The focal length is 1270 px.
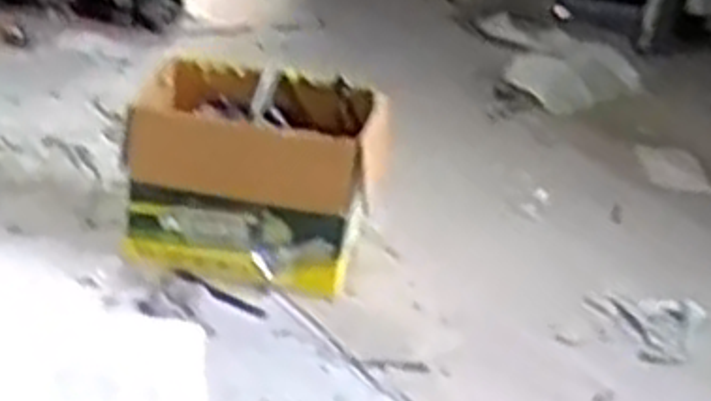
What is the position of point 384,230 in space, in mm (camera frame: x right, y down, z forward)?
(45, 47, 2015)

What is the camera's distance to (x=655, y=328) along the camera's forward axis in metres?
1.88

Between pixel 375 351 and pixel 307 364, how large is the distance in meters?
0.12

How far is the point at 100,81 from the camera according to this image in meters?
2.52

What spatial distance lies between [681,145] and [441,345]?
1023 millimetres

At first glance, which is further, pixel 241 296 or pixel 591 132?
pixel 591 132

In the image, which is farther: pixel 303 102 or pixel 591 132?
pixel 591 132

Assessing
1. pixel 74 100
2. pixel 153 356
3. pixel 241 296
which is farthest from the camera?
pixel 74 100

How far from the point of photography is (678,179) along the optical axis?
8.017 feet

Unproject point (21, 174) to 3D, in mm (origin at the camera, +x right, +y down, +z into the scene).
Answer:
(-574, -45, 2140)

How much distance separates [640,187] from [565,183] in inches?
7.06

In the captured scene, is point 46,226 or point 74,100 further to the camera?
point 74,100

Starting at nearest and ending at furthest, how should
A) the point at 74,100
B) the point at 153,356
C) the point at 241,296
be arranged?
the point at 153,356 < the point at 241,296 < the point at 74,100

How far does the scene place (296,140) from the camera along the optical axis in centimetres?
174.2

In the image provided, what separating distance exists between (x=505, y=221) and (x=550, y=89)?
738mm

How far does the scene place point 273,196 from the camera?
179.5 centimetres

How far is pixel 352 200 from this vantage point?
5.872 feet

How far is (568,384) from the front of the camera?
5.697 feet

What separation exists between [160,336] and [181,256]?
0.18 meters

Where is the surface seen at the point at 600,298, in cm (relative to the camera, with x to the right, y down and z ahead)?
(36.1, 14.4, 191.6)

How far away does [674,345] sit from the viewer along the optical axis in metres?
1.85

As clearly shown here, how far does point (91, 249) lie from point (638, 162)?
43.55 inches

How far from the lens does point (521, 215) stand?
84.15 inches
